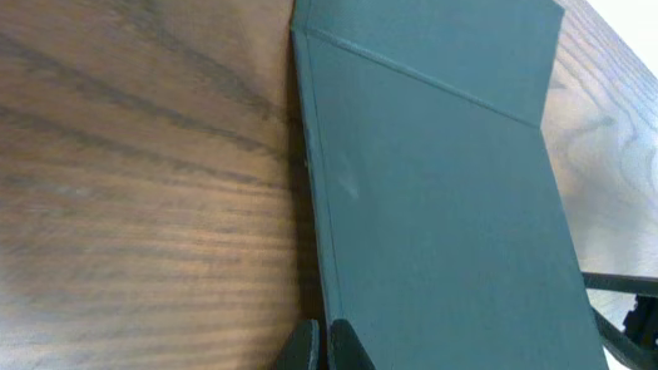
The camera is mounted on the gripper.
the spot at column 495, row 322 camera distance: 0.17 m
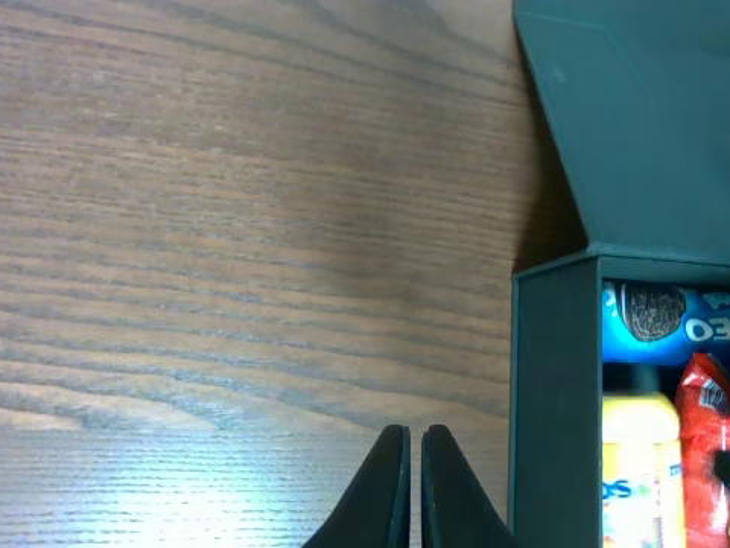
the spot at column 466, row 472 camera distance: 0.07 m
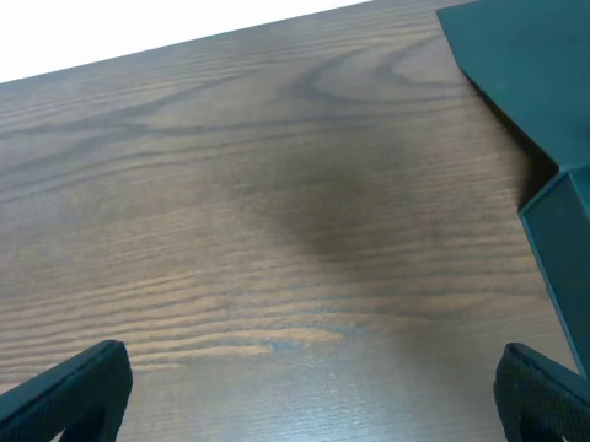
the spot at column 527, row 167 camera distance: 0.35 m
